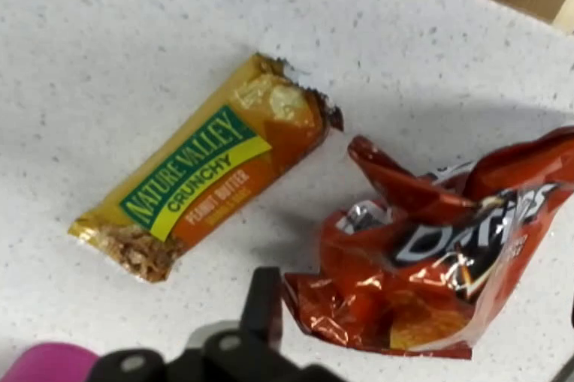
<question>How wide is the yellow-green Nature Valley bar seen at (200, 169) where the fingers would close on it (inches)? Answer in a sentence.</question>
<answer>From the image, the width of the yellow-green Nature Valley bar seen at (200, 169) is estimated at 1.6 inches.</answer>
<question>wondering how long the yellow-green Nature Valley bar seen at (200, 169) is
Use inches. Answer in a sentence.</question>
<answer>The physical length of the yellow-green Nature Valley bar seen at (200, 169) comes to roughly 4.4 inches.</answer>
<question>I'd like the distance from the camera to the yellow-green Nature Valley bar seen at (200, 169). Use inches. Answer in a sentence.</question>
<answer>Along the camera's viewing axis, the yellow-green Nature Valley bar seen at (200, 169) is 8.9 inches out.</answer>
